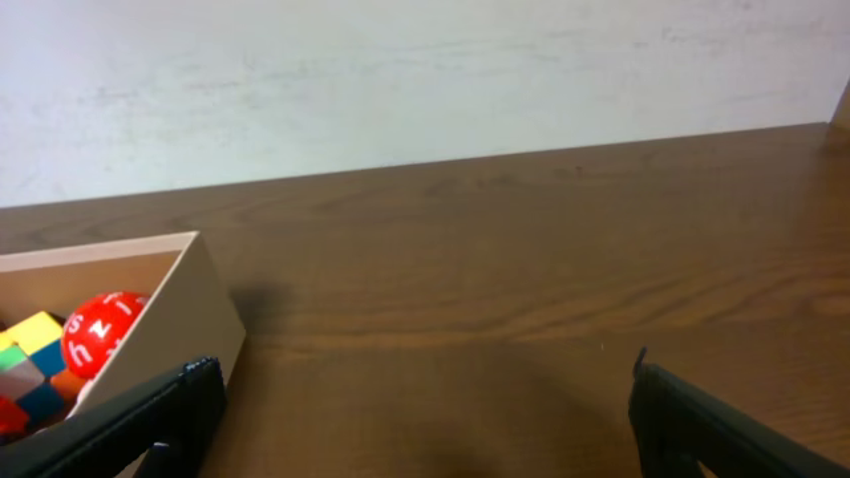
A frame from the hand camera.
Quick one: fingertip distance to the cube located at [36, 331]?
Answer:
~35.4 cm
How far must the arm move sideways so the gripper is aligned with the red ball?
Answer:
left by 21.1 cm
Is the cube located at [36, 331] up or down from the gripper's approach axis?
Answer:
down
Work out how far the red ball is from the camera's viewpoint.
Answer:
~28.1 cm
